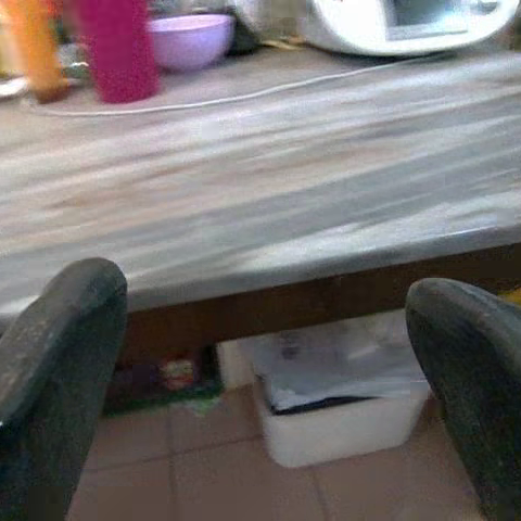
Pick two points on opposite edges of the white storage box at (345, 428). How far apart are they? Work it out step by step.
Real span ≈ 28.8 cm
Edge pixels: (262, 424), (410, 432)
Span in pixels = √((410 − 262)² + (432 − 424)²) = 148 px
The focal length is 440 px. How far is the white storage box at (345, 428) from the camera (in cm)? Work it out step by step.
Depth = focal length × real span ÷ span in pixels = 440 × 28.8 ÷ 148 = 85.6 cm
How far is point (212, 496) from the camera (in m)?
0.846
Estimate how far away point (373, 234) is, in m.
0.251
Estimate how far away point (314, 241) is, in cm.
25.1
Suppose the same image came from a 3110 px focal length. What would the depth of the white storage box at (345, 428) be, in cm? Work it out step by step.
Depth = focal length × real span ÷ span in pixels = 3110 × 28.8 ÷ 148 = 605.2 cm
